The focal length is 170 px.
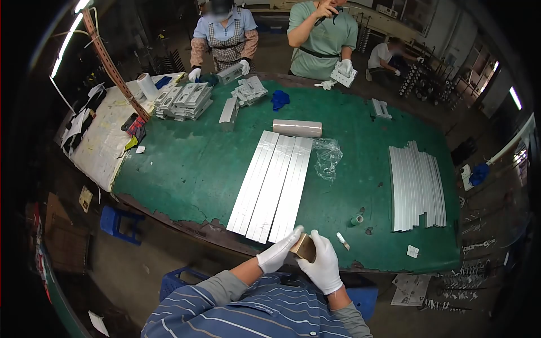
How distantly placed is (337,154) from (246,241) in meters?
0.59

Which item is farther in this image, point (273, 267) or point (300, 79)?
point (300, 79)

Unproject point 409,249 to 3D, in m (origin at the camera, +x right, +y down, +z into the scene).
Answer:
(0.647, 0.382, 0.606)

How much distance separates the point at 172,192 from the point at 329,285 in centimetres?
76.9

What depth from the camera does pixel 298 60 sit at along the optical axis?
0.95 m

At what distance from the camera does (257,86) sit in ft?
2.98

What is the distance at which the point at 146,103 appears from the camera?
931 millimetres

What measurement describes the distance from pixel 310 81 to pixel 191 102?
2.494ft

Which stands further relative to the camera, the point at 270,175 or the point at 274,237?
the point at 270,175

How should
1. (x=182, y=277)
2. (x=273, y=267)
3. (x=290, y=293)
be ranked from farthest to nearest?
1. (x=182, y=277)
2. (x=273, y=267)
3. (x=290, y=293)

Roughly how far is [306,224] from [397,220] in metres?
0.46

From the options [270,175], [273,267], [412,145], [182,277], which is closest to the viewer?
[273,267]

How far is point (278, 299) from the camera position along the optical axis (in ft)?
0.98

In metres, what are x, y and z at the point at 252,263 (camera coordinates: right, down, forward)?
(-0.063, 0.221, 0.370)

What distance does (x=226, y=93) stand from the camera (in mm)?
976

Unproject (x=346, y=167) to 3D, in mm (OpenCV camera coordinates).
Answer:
(336, -20, 809)

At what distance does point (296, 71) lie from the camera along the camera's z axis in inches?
39.76

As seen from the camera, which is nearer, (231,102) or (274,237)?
(274,237)

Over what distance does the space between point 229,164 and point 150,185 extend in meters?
0.45

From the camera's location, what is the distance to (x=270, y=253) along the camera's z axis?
0.39 meters

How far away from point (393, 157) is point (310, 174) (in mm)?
502

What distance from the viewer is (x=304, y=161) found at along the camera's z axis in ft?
2.47

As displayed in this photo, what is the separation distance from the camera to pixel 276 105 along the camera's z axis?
956 mm
